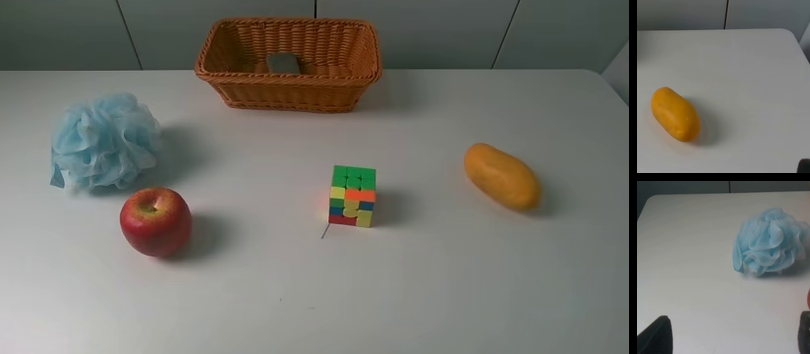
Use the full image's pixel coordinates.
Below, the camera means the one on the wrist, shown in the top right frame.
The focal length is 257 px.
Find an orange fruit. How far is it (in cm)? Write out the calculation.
Position in the image: (675, 113)
Edge pixels: (663, 127), (689, 101)
Span in pixels = √((689 − 663)² + (127 − 101)²) = 37 px
True span ≈ 6.1 cm
Depth = focal length × true span ÷ span in pixels = 257 × 6.1 ÷ 37 = 42.4 cm
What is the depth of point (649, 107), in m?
0.494
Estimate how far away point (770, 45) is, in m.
0.633
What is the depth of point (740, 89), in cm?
53.5
